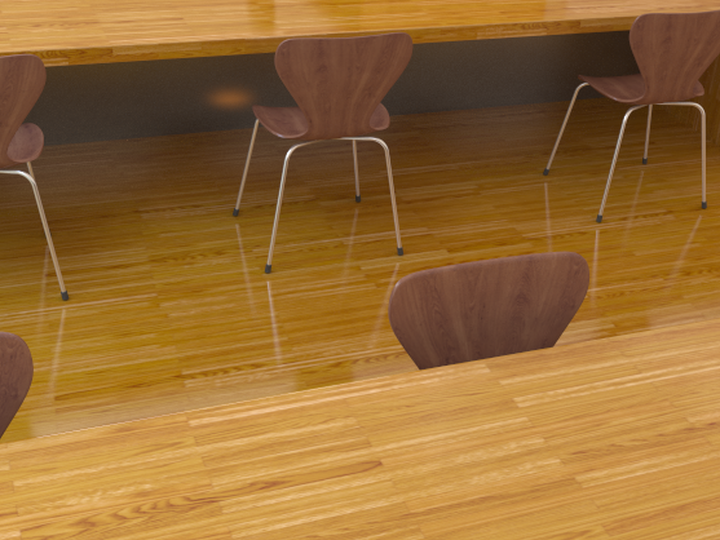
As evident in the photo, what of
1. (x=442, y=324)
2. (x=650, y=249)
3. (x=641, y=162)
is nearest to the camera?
(x=442, y=324)

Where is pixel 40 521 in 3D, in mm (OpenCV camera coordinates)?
(-414, 325, 1520)

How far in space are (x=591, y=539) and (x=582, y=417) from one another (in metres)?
0.27

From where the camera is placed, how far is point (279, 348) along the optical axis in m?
2.96

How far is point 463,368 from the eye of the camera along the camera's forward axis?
1.87 meters

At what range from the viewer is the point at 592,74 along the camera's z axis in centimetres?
459

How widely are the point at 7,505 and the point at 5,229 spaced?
2.01 m

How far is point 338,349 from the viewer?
2973mm

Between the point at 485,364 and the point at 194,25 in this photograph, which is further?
the point at 194,25

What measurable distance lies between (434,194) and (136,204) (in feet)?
3.18

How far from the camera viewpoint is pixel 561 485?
1.64m

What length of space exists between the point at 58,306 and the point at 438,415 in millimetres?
1605

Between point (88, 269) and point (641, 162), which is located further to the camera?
point (641, 162)

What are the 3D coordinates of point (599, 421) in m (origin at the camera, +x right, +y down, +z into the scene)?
(0.37, 0.23, 1.77)

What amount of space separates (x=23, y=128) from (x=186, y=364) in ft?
2.68

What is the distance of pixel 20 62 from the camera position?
2739 mm

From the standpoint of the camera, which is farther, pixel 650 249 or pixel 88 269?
pixel 650 249

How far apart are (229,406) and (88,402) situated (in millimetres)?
1073

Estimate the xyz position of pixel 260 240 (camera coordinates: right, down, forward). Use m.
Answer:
(-0.30, -0.09, 3.45)

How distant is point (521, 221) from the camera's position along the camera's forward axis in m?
3.66

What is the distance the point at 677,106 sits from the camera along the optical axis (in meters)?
4.49

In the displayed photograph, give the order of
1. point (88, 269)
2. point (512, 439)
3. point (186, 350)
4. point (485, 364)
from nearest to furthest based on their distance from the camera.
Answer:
1. point (512, 439)
2. point (485, 364)
3. point (186, 350)
4. point (88, 269)

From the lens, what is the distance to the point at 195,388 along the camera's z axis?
2.80 m
